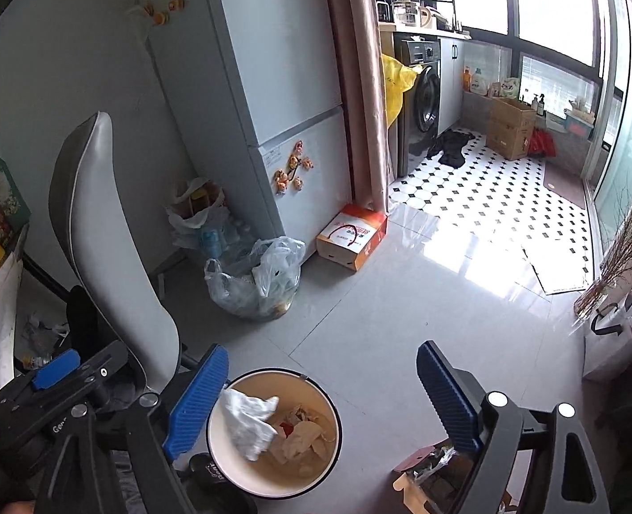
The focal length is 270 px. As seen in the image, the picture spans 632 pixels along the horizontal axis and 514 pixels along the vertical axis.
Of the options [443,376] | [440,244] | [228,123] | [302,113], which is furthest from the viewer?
[440,244]

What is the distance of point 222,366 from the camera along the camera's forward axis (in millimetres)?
106

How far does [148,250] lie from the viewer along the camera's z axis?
1.130m

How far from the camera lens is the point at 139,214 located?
3.367ft

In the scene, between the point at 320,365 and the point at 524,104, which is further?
the point at 524,104

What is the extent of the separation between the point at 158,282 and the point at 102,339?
0.755m

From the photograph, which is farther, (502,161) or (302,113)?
(502,161)

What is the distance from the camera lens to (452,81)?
1603mm

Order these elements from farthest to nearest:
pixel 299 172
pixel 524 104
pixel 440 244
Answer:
pixel 524 104 > pixel 440 244 > pixel 299 172

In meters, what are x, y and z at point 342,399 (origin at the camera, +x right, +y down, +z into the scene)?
(0.083, 0.449, 0.782)

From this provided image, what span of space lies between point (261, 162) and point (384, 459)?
0.972 m

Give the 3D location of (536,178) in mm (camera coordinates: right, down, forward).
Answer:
(1602, -599, 1452)

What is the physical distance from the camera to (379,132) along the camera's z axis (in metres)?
0.963

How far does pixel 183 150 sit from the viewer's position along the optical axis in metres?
1.062

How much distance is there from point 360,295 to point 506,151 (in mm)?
1725

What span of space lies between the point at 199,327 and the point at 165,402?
1.098 meters

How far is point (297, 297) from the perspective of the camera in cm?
108.5

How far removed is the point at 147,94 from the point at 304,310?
3.615 ft

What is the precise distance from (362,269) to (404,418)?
2.043 ft

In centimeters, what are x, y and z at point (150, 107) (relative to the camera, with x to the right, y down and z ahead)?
(-67.5, -61.9, 84.6)

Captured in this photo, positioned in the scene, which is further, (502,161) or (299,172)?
(502,161)

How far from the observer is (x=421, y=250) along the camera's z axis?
115.9 centimetres

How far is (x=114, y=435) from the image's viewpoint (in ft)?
0.172
